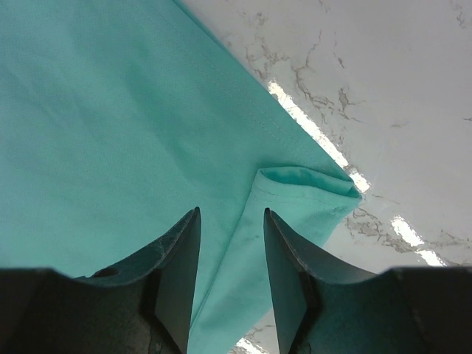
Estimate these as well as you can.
(1) How far left or right should I steer the arm to line up with the teal cloth located at column 135, row 125?
Solution: Measured sideways from the fingers, the position of the teal cloth located at column 135, row 125 is 6.3 cm left.
(2) How far is it, along the gripper's heading, from the fingertips to the teal cloth located at column 135, row 125?
Solution: The axial distance from the jaws to the teal cloth located at column 135, row 125 is 6.8 cm.
